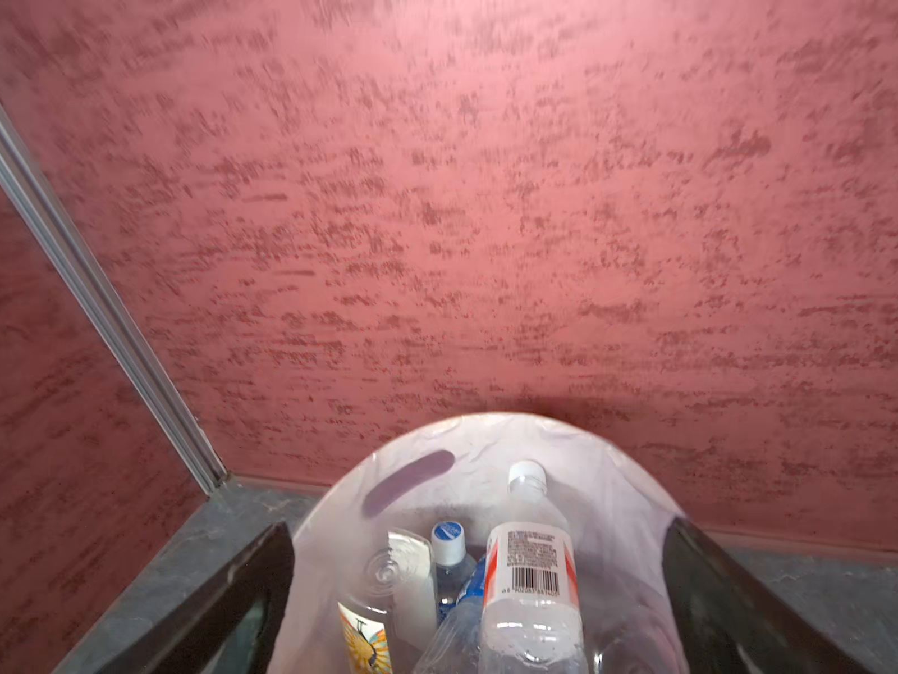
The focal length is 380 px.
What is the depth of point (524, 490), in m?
0.347
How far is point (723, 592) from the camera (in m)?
0.070
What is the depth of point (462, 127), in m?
0.350
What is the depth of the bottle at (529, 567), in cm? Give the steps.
Actual size ≈ 5.6 cm
Endpoints: (488, 567), (575, 567)
Apparent size = 575 - 488 = 87 px
Distance = focal length * actual size / apparent size = 380 * 5.6 / 87 = 24.5 cm
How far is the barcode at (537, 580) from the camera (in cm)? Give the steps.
Actual size ≈ 2.8 cm
Endpoints: (512, 577), (558, 584)
Apparent size = sqrt((558 - 512)^2 + (584 - 577)^2) = 47 px
Distance = focal length * actual size / apparent size = 380 * 2.8 / 47 = 22.6 cm
